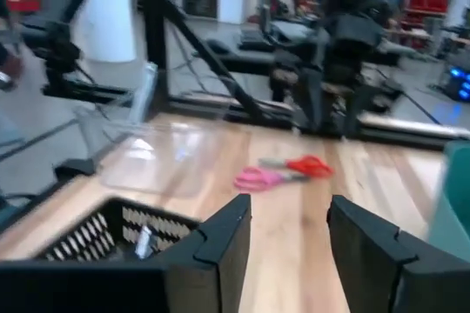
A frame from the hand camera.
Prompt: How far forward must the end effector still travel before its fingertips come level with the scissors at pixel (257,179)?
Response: ~30.3 cm

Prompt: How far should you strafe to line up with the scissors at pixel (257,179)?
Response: left by 2.0 cm

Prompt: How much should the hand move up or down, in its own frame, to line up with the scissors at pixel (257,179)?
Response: down by 13.0 cm

